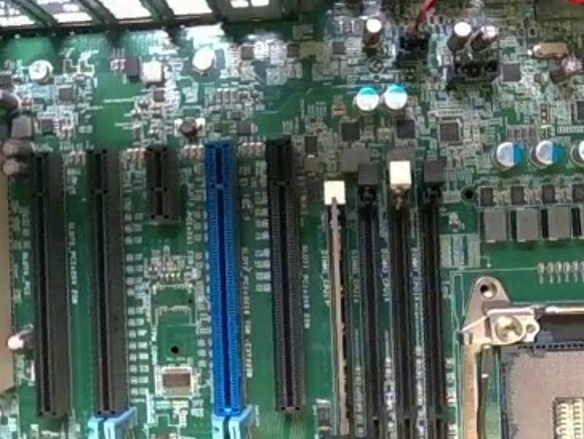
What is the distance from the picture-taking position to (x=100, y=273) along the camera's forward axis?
0.213m

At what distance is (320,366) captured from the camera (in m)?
0.214

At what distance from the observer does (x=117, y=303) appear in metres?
0.217

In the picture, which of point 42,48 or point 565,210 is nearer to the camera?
point 565,210

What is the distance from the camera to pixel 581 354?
20.7 cm

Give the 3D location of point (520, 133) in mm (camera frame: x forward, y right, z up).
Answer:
(212, 78, 29)

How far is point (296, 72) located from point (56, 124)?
87 mm

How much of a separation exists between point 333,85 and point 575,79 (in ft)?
0.269

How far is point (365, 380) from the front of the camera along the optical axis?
21.1 centimetres

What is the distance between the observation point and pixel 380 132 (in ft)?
0.706

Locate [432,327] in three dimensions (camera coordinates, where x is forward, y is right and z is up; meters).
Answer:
(0.209, 0.047, -0.036)

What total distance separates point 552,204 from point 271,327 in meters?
0.104

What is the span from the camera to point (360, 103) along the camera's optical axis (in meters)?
0.208

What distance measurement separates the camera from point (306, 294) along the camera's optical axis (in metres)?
0.215

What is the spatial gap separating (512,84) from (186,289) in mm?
132

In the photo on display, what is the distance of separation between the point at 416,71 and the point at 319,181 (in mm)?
51

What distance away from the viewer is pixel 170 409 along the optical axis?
0.218m

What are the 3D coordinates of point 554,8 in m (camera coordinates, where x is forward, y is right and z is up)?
(0.204, 0.086, 0.069)

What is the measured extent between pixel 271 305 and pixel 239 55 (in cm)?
8.7
